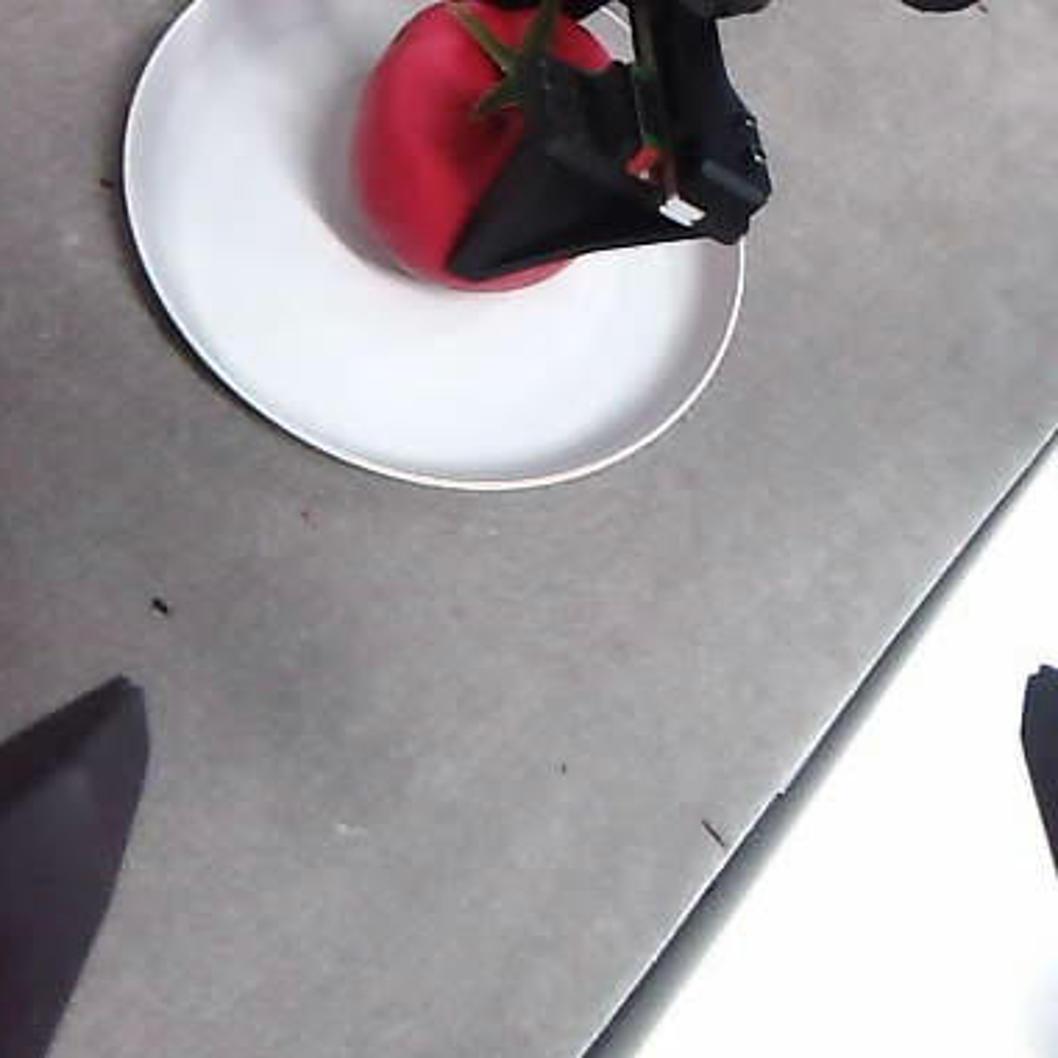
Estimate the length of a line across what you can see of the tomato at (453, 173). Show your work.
Physical size ≈ 7.6 cm
Opposite edges: (432, 7), (469, 289)
Size in the image = √((469 − 432)² + (289 − 7)²) = 284 px
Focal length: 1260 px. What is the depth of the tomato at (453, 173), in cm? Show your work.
Depth = focal length × physical size ÷ size in the image = 1260 × 7.6 ÷ 284 = 33.7 cm
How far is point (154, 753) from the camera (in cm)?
30.7
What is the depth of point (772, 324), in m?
0.42
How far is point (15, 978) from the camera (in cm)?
9.9
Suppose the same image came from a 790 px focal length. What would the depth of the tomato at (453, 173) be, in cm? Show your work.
Depth = focal length × physical size ÷ size in the image = 790 × 7.6 ÷ 284 = 21.1 cm
